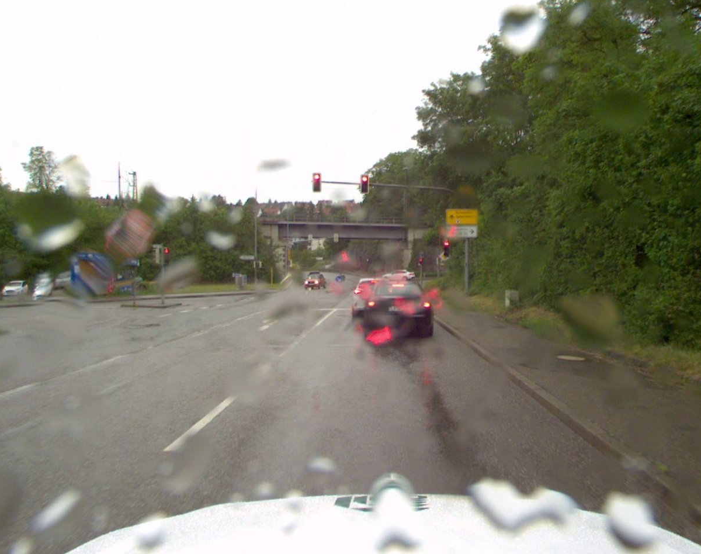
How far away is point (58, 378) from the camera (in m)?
8.53

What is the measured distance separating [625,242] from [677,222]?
1907 millimetres

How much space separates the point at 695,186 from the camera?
8.99 m

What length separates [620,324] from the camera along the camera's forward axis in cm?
1109

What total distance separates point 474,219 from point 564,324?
16.2m

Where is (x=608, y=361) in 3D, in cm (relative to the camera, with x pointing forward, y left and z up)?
(915, -427, -137)

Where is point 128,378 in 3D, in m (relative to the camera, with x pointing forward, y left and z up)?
(8.53, 3.27, -1.49)

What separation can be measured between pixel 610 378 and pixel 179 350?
7905 mm

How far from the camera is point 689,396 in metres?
6.43

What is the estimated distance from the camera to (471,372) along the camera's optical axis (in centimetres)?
830

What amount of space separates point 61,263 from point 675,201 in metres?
69.5

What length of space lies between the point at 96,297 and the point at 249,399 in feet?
121

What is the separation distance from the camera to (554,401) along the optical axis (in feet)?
20.3

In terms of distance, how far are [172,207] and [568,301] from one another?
230ft

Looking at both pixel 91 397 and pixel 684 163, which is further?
pixel 684 163

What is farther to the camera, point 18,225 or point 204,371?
point 18,225

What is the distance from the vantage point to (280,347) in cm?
1151

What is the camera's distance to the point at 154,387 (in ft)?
25.3

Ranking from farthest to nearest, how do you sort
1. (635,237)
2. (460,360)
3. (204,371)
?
(635,237)
(460,360)
(204,371)

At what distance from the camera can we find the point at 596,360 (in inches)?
358

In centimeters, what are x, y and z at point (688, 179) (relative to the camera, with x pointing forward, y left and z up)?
(856, -525, 149)

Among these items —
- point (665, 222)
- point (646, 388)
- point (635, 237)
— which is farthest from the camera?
point (635, 237)
